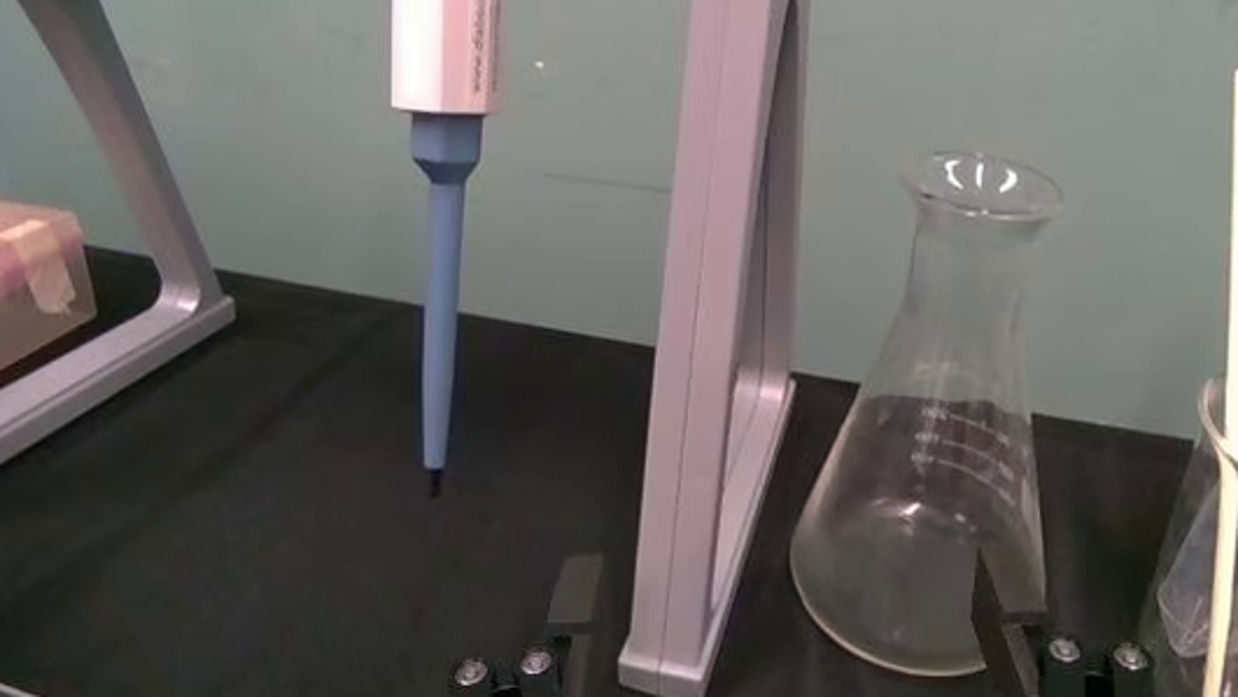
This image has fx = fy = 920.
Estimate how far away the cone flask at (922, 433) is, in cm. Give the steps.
Real size ≈ 15.5 cm
Edges: (915, 674), (930, 159)
Size in the image = √((930 − 915)² + (674 − 159)²) = 515 px
Distance from the camera = focal length × real size / size in the image = 920 × 15.5 / 515 = 27.7 cm
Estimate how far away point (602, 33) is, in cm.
66.8
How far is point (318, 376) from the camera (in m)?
0.411
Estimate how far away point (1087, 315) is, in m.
0.665
